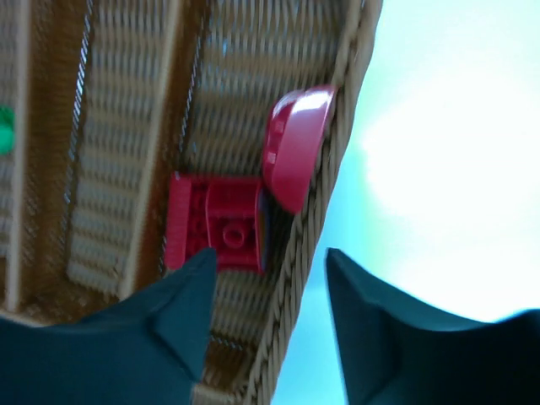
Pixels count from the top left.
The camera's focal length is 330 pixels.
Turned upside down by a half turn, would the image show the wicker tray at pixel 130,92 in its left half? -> no
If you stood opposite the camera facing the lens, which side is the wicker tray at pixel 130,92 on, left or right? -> right
